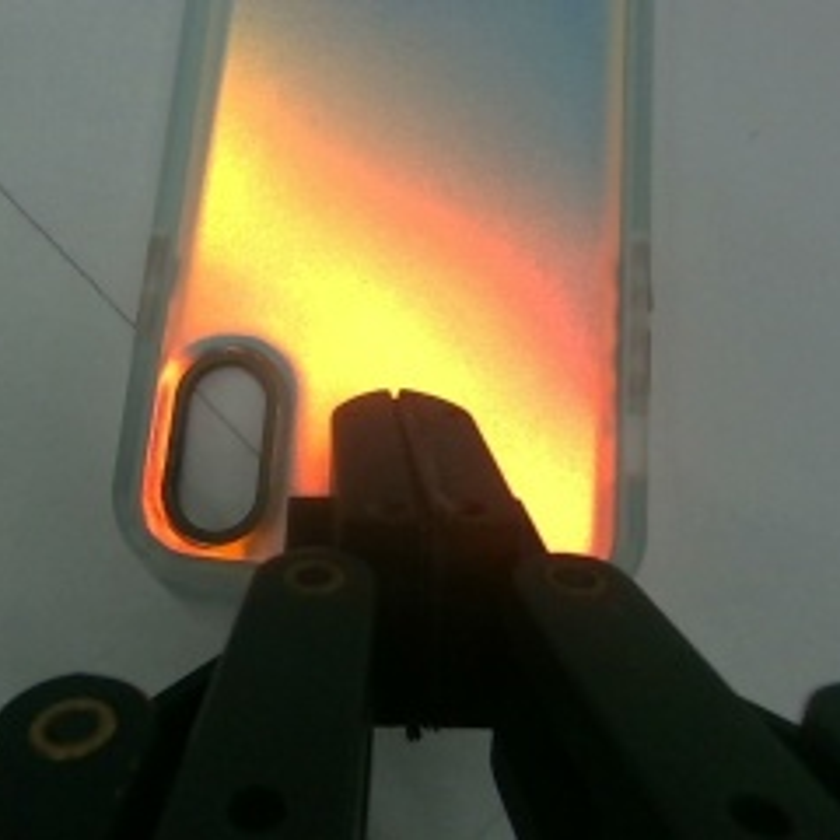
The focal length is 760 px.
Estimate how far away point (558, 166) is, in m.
0.122
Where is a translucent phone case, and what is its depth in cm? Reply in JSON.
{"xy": [400, 246], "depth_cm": 12.1}
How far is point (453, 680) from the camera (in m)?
0.076
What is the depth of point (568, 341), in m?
0.116
